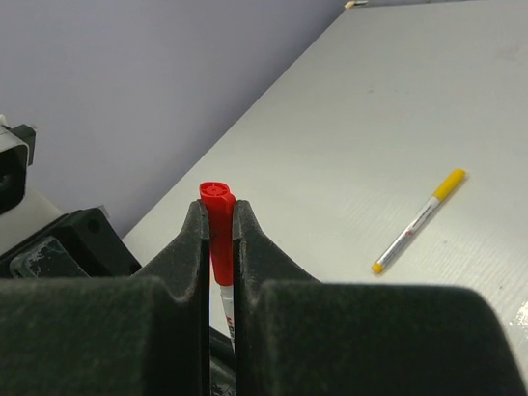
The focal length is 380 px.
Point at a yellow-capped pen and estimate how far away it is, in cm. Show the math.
Location: (454, 179)
Endpoints: (375, 272), (461, 170)
Size in the image = sqrt((461 - 375)**2 + (272 - 170)**2) = 133 px
Physical size ~ 14.2 cm
Distance from the camera = focal length * physical size / size in the image = 380 * 14.2 / 133 = 40.6 cm
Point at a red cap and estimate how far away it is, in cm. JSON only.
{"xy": [215, 195], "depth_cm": 13.6}
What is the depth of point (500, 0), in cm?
54.9
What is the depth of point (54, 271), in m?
0.167
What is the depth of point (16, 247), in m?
0.173
